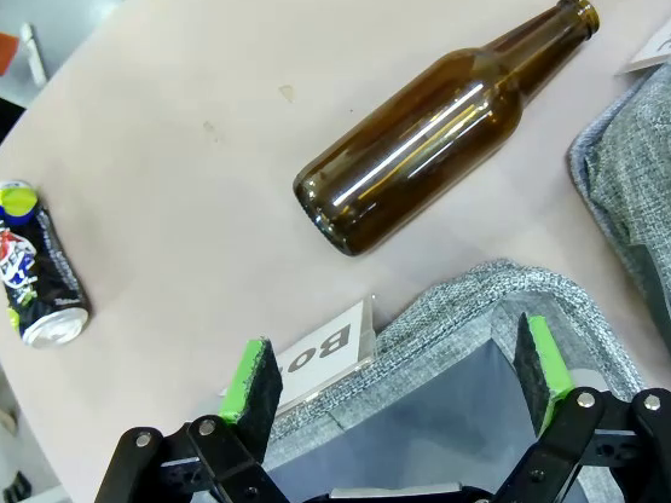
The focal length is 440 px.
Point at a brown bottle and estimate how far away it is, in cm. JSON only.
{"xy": [440, 131], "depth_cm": 19.7}
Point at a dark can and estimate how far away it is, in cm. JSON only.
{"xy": [34, 265], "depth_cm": 27.4}
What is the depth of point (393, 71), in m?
0.25
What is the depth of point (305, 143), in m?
0.27
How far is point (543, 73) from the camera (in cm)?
19.8
